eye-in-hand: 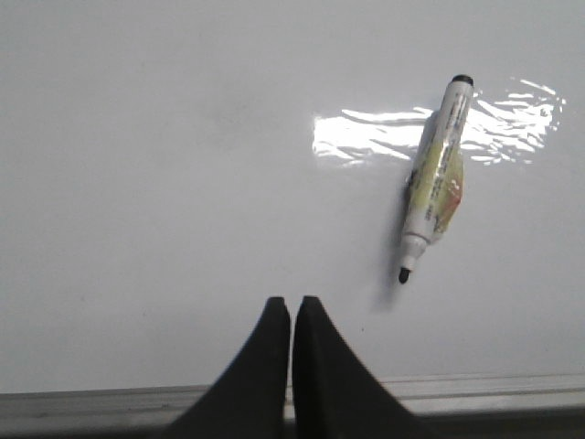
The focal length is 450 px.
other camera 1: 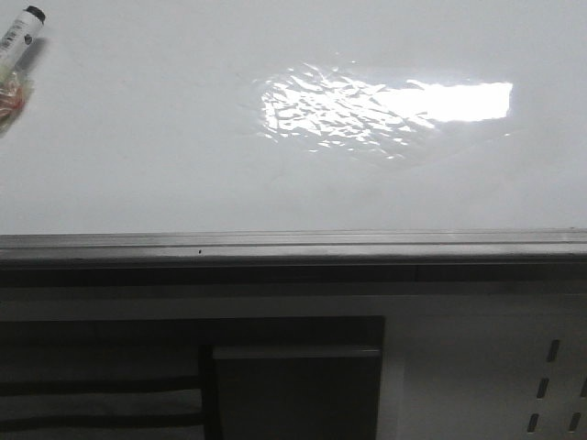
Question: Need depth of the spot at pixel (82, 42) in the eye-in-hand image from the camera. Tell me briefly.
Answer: 299 mm from the camera.

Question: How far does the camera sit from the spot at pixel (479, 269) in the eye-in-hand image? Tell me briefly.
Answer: Close to 260 mm.

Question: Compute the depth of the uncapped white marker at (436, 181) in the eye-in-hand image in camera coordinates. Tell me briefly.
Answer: 249 mm or so.

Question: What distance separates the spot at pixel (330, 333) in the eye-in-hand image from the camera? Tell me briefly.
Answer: Estimated at 93 mm.

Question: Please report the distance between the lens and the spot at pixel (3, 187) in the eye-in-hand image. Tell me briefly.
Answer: The camera is 265 mm from the spot at pixel (3, 187) in the eye-in-hand image.

